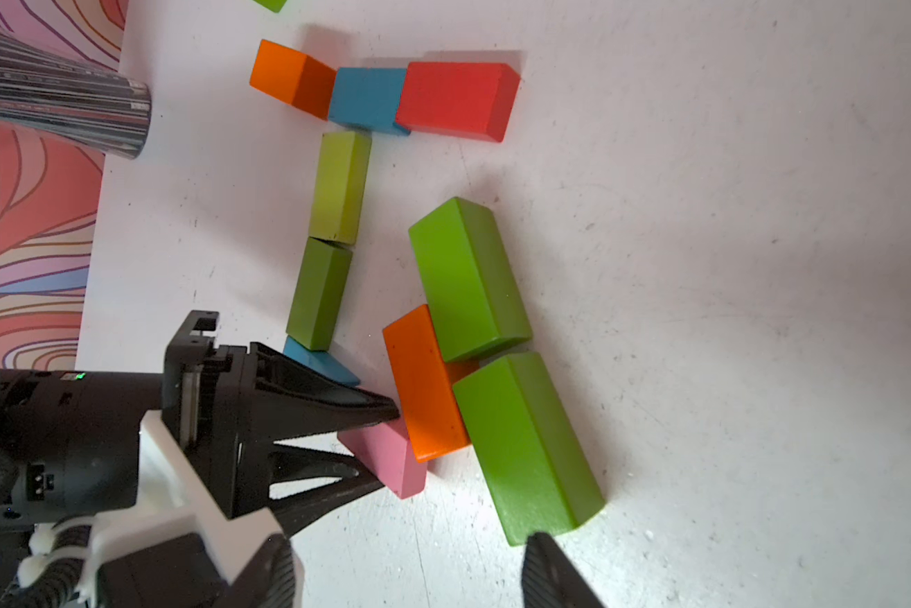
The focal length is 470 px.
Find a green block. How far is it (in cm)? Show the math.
Position in the image: (473, 298)
Endpoints: (442, 205), (490, 354)
Span in the image = √((490 − 442)² + (354 − 205)²) = 157 px
Actual span ≈ 6.3 cm
Depth = focal length × actual span / span in the image = 470 × 6.3 / 157 = 18.9 cm
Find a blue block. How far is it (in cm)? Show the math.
Position in the image: (367, 90)
Endpoints: (368, 130), (369, 69)
Span in the image = √((369 − 368)² + (130 − 69)²) = 61 px
Actual span ≈ 3.3 cm
Depth = focal length × actual span / span in the image = 470 × 3.3 / 61 = 25.4 cm
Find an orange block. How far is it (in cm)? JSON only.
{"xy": [422, 376], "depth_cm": 20.7}
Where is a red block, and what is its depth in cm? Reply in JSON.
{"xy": [455, 96], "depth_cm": 22.1}
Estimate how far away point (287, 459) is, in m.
0.239
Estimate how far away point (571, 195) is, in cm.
19.6
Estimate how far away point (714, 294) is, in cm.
16.0
